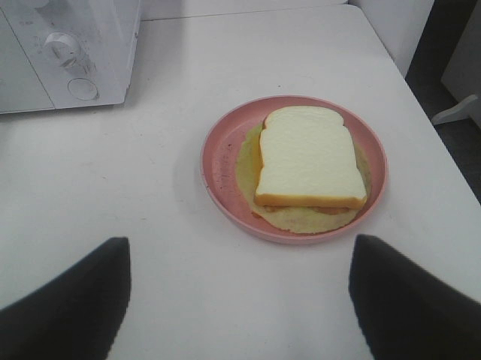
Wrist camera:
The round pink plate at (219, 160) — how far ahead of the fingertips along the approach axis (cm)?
32.0 centimeters along the approach axis.
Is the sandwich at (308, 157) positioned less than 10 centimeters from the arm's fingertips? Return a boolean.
false
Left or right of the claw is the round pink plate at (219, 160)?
Left, judging by the image.
